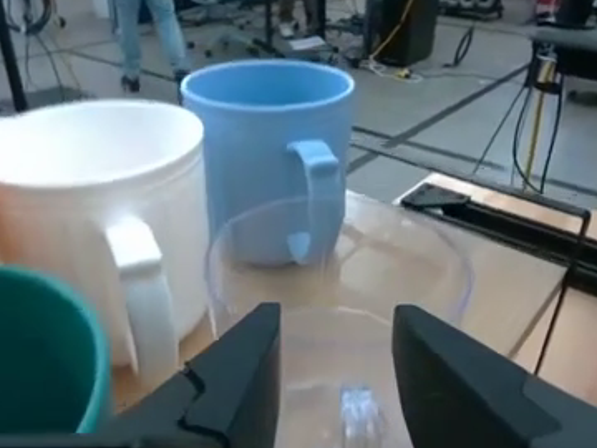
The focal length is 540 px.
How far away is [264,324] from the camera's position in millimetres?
93

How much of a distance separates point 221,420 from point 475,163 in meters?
3.031

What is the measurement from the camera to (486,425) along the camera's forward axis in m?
0.065

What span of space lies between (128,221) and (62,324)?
0.248 feet

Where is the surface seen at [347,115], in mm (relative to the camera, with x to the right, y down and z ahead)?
(23, -51, 252)

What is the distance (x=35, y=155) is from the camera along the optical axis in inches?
7.84

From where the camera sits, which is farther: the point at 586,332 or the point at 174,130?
the point at 586,332

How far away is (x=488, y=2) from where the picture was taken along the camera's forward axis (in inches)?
180.28

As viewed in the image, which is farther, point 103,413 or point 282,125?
point 282,125

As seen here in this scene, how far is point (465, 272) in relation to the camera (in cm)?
27.4

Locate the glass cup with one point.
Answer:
(327, 269)

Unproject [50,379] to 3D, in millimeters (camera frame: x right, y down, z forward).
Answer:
(-51, 32, 110)

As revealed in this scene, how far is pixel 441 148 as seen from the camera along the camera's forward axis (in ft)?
10.180

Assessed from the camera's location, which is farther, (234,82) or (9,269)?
(234,82)

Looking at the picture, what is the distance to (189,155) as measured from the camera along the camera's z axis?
0.193 meters

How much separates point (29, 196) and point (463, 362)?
0.144 metres

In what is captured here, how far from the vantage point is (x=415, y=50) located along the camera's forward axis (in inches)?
175.57

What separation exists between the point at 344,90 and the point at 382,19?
14.579 feet
